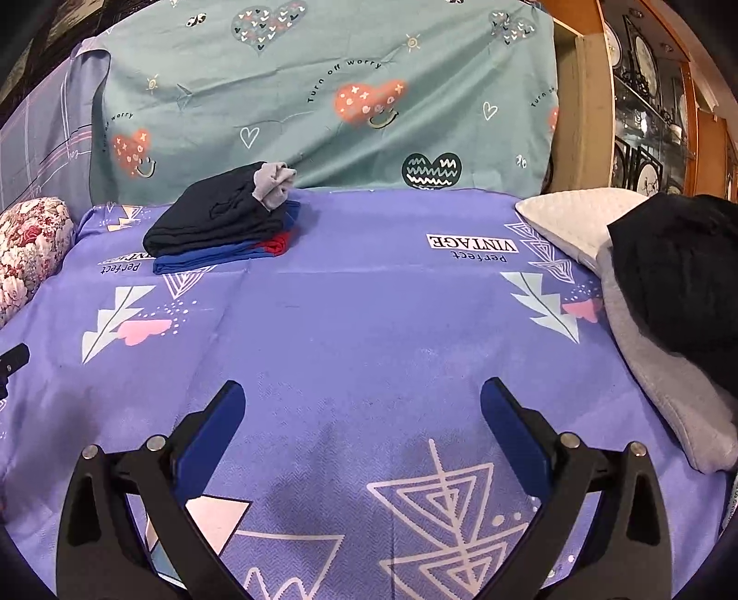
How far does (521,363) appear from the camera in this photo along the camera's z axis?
24.2cm

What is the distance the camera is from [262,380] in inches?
8.76

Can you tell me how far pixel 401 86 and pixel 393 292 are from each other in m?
0.462

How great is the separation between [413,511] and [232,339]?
8.80 inches

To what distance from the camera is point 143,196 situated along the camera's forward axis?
533 millimetres

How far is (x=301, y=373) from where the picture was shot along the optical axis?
231 millimetres

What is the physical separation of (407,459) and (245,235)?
13.12 inches

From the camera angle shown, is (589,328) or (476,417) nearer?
(476,417)

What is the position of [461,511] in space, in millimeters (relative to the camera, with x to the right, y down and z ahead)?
(58, 127, 131)

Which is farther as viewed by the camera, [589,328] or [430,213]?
[430,213]

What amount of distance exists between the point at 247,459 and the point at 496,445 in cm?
17.5

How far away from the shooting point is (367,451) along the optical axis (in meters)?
0.173

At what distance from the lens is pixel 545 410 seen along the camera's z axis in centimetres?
19.3

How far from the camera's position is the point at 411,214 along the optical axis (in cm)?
48.7

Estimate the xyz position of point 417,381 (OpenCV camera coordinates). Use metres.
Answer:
(0.042, 0.066, 0.227)

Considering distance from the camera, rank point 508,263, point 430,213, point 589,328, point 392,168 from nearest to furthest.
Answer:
1. point 589,328
2. point 508,263
3. point 430,213
4. point 392,168

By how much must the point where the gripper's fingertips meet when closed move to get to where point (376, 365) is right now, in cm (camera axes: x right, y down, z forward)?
(0.7, 1.8, 11.3)

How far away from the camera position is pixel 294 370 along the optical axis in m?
0.233

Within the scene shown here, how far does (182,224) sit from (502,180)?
0.697 m

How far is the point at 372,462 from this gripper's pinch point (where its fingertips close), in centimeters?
7.8

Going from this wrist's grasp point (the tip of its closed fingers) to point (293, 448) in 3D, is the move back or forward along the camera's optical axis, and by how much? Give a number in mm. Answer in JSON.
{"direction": "forward", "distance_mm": 43}

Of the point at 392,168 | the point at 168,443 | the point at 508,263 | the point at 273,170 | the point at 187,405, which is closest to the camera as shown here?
the point at 168,443

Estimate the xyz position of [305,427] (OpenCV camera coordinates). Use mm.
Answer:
(-44, 90, 188)

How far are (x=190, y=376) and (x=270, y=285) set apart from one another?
6.10 inches

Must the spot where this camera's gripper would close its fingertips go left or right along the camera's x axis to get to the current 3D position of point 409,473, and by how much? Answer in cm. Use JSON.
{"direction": "right", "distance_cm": 2.7}

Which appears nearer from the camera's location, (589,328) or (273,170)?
(589,328)

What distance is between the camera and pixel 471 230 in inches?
18.79
